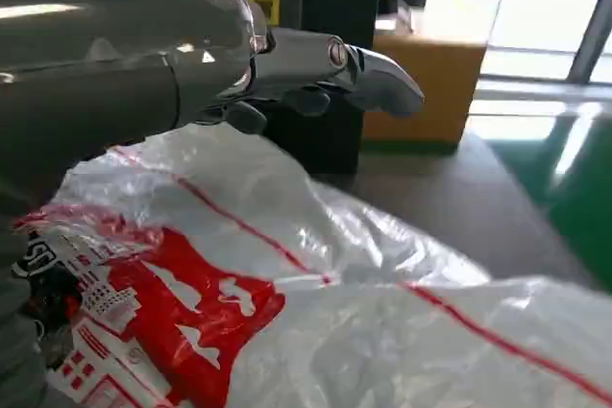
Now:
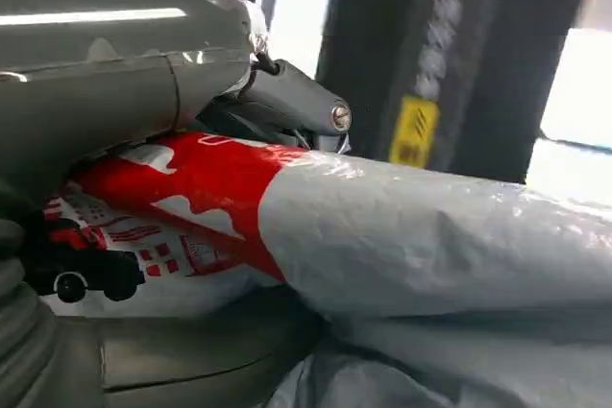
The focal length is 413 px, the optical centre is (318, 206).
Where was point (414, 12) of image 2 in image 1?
out of view
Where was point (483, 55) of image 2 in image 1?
out of view
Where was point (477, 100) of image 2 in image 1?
out of view
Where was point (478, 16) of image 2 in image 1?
out of view
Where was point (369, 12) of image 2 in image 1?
out of view
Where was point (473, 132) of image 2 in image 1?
out of view
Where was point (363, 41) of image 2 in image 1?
out of view
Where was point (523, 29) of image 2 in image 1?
out of view
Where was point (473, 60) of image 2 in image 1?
out of view
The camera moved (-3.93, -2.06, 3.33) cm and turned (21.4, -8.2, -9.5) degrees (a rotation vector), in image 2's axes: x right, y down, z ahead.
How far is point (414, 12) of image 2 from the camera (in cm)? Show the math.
Same point in image 1: out of view, so can't triangulate
Depth by eye ~ 21.3 cm
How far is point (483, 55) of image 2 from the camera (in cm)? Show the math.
Same point in image 1: out of view, so can't triangulate
Depth by eye ~ 21.0 cm
